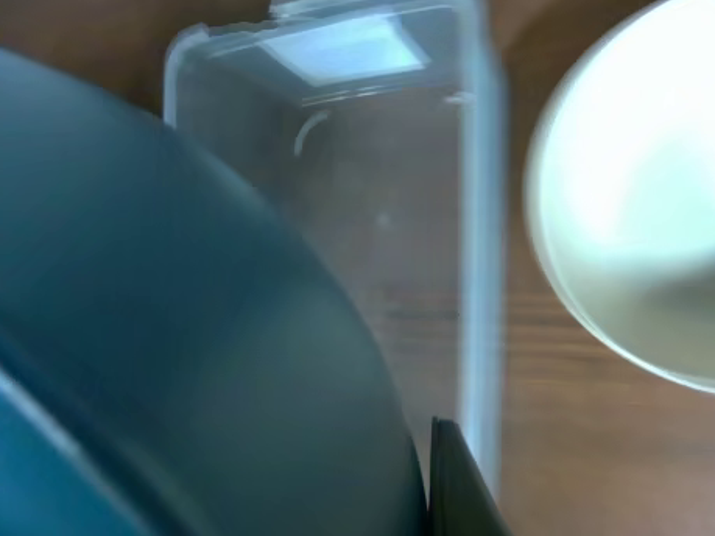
Check whether the distance from the camera to the point at (x=447, y=393) is below 50 centimeters. True or false? Answer: true
Tell me the distance from the viewpoint to the point at (x=455, y=243). Answer: roughly 31.6 centimeters
Give me the range from the camera to the point at (x=480, y=516). Answer: roughly 6.0 centimeters
